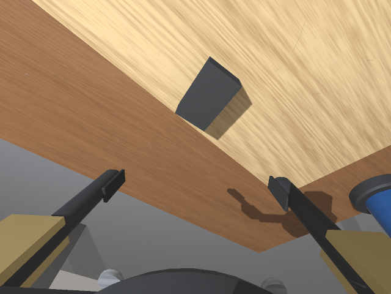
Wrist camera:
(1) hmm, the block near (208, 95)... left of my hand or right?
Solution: Right
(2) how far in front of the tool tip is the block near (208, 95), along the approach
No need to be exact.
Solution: 4 in
